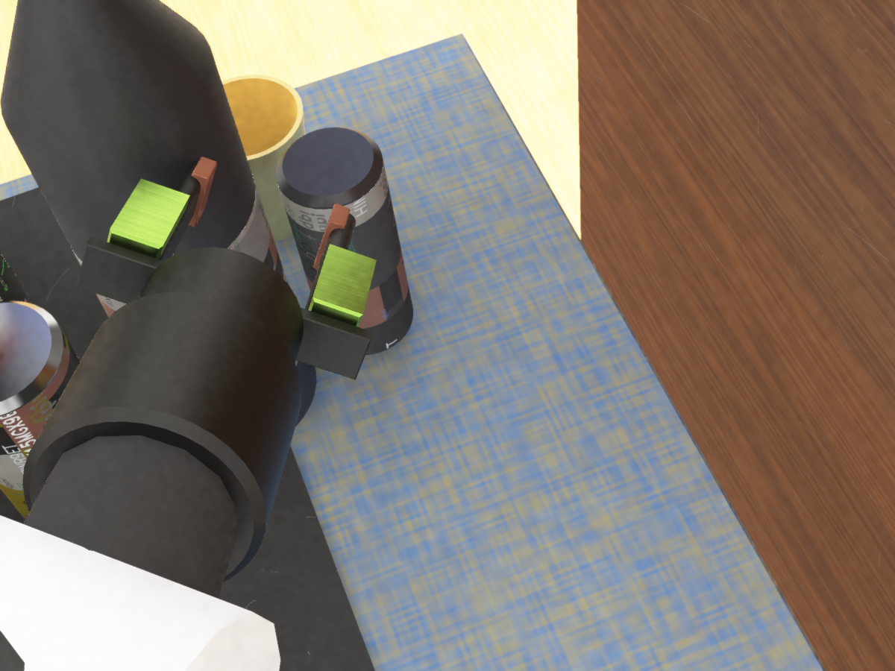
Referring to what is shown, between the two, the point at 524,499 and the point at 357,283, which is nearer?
the point at 357,283

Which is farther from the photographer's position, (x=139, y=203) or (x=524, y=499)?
(x=524, y=499)

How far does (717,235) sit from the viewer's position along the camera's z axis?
78.3cm

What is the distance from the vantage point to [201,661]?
28.0 centimetres

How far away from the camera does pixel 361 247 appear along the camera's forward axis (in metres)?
0.636

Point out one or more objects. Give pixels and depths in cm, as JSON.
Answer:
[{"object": "can", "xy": [361, 188], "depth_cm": 60.9}]

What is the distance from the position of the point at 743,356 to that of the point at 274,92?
0.337 meters

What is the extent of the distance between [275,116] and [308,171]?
14.8 centimetres

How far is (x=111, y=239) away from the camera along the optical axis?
1.468 feet

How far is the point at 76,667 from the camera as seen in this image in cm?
27.4

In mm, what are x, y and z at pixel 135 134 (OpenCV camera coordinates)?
(-121, -78, 491)

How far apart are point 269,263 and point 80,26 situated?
164mm

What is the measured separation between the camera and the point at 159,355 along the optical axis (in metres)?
0.370

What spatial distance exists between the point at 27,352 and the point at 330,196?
0.514 ft

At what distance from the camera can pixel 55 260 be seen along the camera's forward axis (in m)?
0.774

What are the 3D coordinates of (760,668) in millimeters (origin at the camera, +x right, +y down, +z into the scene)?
(146, 155, 591)

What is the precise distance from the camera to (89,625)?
281 mm

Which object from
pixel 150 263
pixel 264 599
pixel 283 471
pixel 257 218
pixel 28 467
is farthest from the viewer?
pixel 283 471
